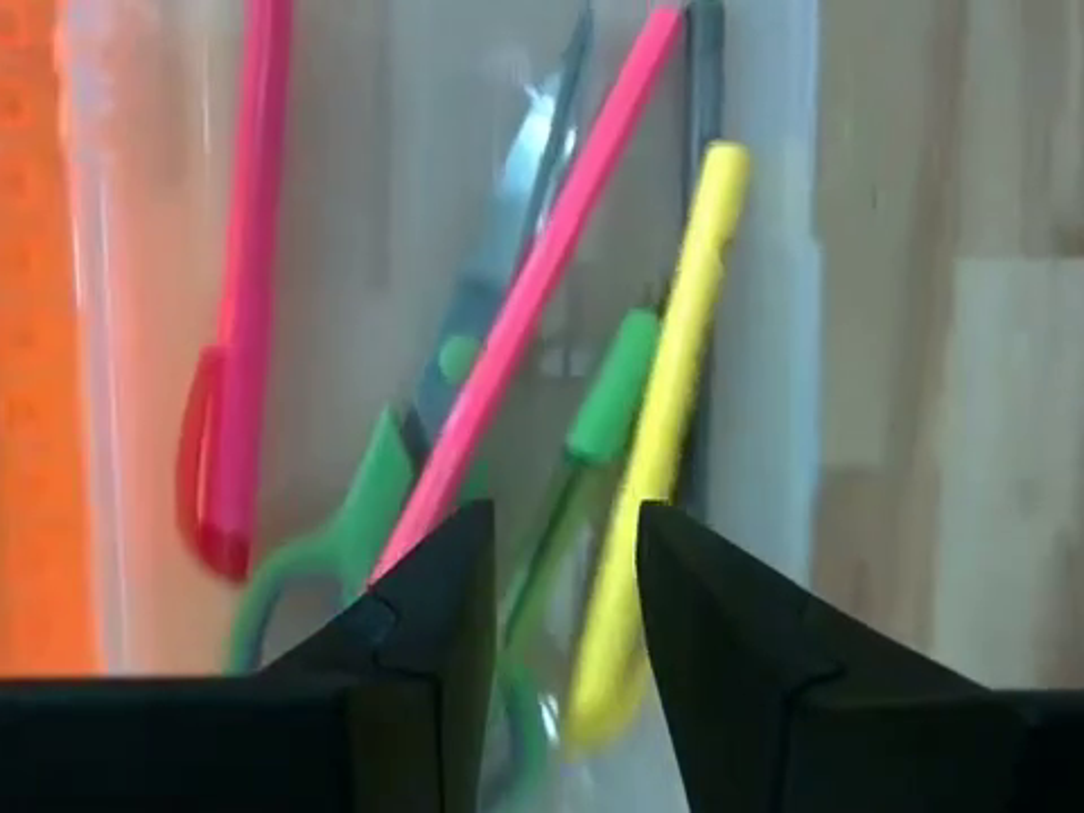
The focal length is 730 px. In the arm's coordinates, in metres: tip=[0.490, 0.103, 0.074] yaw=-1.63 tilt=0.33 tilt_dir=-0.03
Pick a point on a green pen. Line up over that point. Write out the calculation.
Green pen: pixel (601, 407)
Spot straight below the gripper: (561, 495)
Gap right in the picture ≈ 0.009 m
Gap up in the picture ≈ 0.020 m
Picture right, in the arm's axes = (cos(yaw), sin(yaw)) = (cos(-1.63), sin(-1.63)) = (-0.059, -0.998)
Picture up, in the arm's axes = (-sin(yaw), cos(yaw)) = (0.998, -0.059)
Move = gap right × picture right + gap up × picture up = 0.009 × (-0.059, -0.998) + 0.020 × (0.998, -0.059) = (0.019, -0.010) m
Target = tip + move = (0.490, 0.103) + (0.019, -0.010) = (0.509, 0.093) m
Distance to move = √(0.019² + (-0.010)²) = 0.021 m
Lined up to begin with (within 0.02 m)? 0.021 ≥ 0.02, so no
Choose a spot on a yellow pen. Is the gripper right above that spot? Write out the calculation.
Yellow pen: pixel (669, 373)
Spot straight below the gripper: (561, 495)
Gap right in the picture ≈ 0.022 m
Gap up in the picture ≈ 0.026 m
Picture right, in the arm's axes = (cos(yaw), sin(yaw)) = (cos(-1.63), sin(-1.63)) = (-0.059, -0.998)
Picture up, in the arm's axes = (-sin(yaw), cos(yaw)) = (0.998, -0.059)
Move = gap right × picture right + gap up × picture up = 0.022 × (-0.059, -0.998) + 0.026 × (0.998, -0.059) = (0.025, -0.023) m
Target = tip + move = (0.490, 0.103) + (0.025, -0.023) = (0.515, 0.080) m
Distance to move = √(0.025² + (-0.023)²) = 0.034 m
Lined up (within 0.02 m)? 0.034 ≥ 0.02, so no
